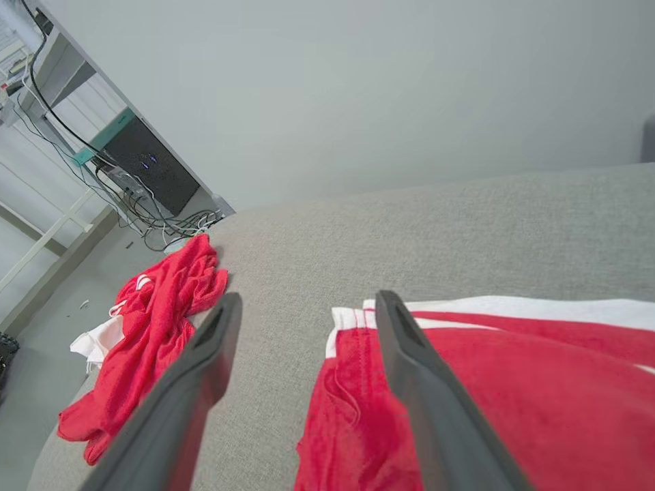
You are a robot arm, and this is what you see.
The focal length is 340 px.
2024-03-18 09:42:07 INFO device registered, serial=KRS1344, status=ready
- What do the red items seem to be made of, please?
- Soft fabric
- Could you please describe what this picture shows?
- Two dark gripper fingers reach over a grey textured surface with red and white cloth items on it, with a plain grey panel behind and cables and a black box at the upper left.
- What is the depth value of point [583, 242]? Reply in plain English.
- It's roughly 21.8 cm from the lens.
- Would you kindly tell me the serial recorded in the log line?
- KRS1344
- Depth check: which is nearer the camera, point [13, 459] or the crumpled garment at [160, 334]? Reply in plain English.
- The crumpled garment at [160, 334].
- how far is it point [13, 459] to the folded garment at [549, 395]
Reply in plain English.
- approx 153.3 cm
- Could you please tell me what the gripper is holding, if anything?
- Nothing; its fingers are open
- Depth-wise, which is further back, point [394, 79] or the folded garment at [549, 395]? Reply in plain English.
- point [394, 79]
